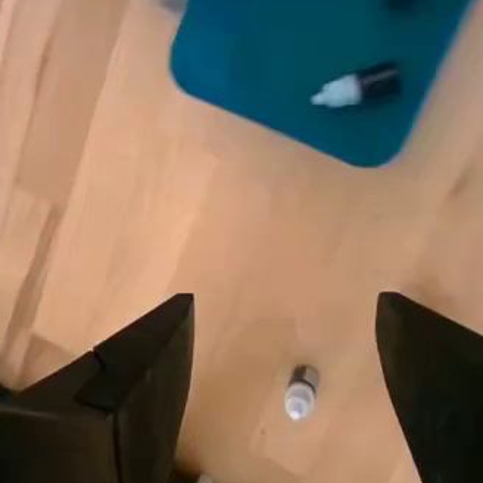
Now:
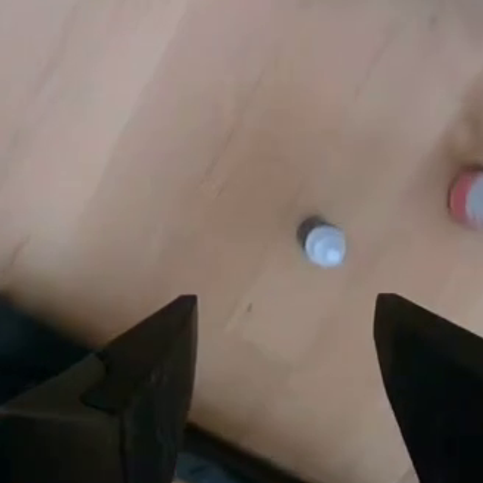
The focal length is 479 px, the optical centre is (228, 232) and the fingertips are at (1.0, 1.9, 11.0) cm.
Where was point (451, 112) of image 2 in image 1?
[401, 281]
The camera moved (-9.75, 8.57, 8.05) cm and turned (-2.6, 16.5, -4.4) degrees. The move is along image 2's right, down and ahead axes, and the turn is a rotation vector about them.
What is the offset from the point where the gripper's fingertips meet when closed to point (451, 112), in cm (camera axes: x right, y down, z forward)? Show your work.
In image 1: (401, 281)
Lens distortion: small
Without the rotation = (401, 281) rotated by (2.6, -16.5, 4.4) degrees = (253, 264)
Parallax in x = 253 − 451 = -198 px
Pixels from centre = 253 − 228 = 25 px
Depth = (focal length × move right − pixels from centre × move ahead) ÷ parallax = (479 × (-9.75) − 25 × 8.05) ÷ (-198) = (-4670.25 − 201.25) ÷ (-198) = -4871.5 ÷ (-198) = 24.6 cm
Right of the camera ≈ 11.6 cm
Down from the camera ≈ -6.2 cm
Offset = (right, down, depth) − fingertips = (11.6, -6.2, 24.6) − (1.0, 1.9, 11.0) = (10.6, -8.1, 13.6) cm
If I closed now, would that point be between the fingertips? no
